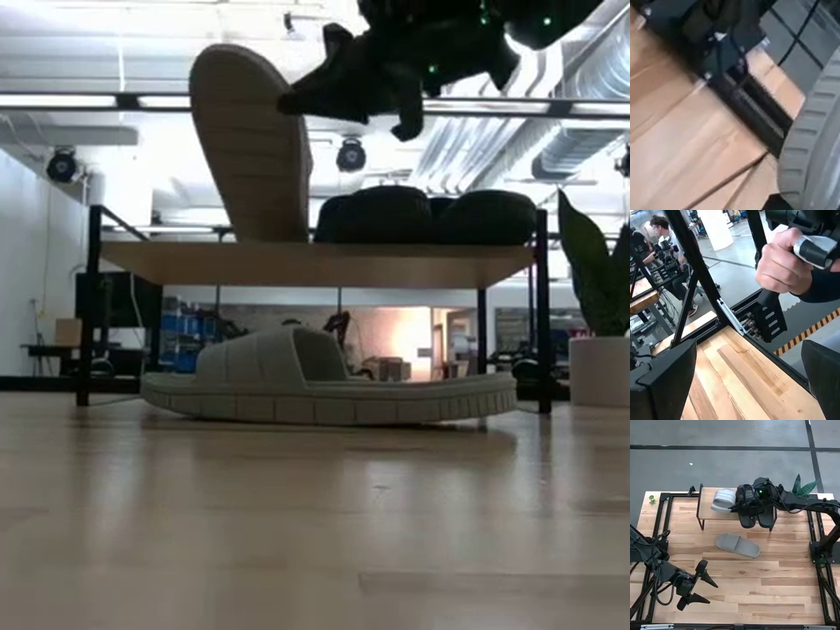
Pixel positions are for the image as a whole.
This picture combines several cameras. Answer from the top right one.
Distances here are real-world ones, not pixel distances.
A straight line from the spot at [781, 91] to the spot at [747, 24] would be 17.8 centimetres long.
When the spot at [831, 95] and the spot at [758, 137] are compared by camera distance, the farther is the spot at [758, 137].
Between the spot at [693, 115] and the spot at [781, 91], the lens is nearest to the spot at [693, 115].
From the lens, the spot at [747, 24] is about 53.7 centimetres away.
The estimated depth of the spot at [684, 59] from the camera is 55.8 centimetres.
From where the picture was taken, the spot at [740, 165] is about 51.9 centimetres away.
